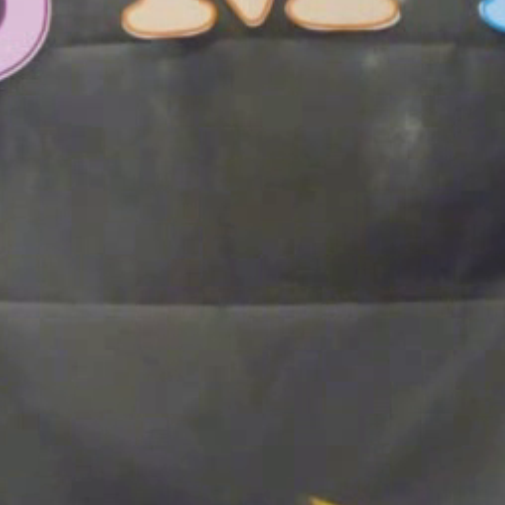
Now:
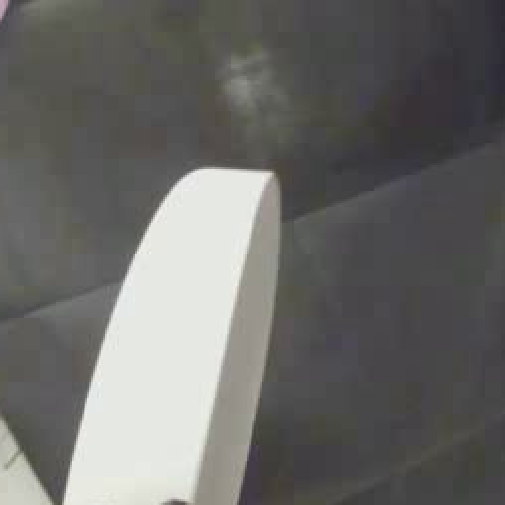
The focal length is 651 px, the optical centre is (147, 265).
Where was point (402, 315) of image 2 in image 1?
[278, 420]
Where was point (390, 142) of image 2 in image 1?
[341, 264]
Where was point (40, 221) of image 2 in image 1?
[7, 235]
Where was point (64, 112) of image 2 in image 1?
[59, 152]
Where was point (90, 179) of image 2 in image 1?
[57, 215]
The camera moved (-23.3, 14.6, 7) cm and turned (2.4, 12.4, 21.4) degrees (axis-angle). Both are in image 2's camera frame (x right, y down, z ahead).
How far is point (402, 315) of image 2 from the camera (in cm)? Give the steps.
Same point in image 1: (278, 420)
Lens distortion: too large to triangulate
Estimated depth ~ 74.2 cm
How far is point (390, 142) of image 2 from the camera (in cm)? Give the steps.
Same point in image 1: (341, 264)
Lens distortion: too large to triangulate
Estimated depth ~ 73.3 cm
